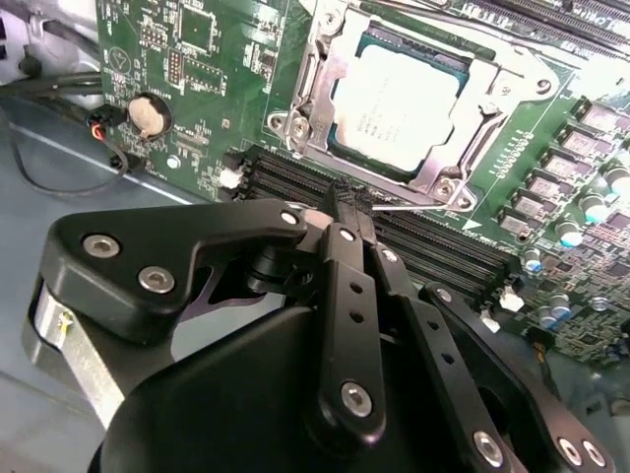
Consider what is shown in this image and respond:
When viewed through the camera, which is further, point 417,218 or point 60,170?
point 60,170

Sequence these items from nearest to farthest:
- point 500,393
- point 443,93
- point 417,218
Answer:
point 500,393
point 443,93
point 417,218

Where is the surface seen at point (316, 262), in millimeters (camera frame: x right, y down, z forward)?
(1, 8, 112)

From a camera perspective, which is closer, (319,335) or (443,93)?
(319,335)

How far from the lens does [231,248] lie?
96mm

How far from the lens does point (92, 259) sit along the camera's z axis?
0.068 m

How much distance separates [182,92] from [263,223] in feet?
0.389

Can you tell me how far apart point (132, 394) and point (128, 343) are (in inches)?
0.57

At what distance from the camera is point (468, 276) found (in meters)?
0.198

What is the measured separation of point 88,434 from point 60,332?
81 millimetres

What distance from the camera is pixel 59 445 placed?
124 millimetres

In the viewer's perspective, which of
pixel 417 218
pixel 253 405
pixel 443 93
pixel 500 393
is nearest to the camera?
pixel 253 405

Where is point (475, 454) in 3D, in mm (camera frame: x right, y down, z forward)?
(26, 35, 62)

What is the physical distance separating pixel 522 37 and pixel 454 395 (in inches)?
4.91

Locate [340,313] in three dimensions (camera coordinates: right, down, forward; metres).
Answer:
(0.005, 0.016, 0.080)

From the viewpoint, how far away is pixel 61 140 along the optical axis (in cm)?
23.0

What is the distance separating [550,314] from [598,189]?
0.222ft

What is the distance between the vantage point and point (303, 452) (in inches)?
2.30

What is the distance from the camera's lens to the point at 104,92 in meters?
0.204

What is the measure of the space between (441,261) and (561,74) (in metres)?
0.096

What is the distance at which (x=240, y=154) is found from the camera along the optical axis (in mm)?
185

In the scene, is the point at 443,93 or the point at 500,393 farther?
the point at 443,93

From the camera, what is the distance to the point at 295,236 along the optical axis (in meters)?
0.113
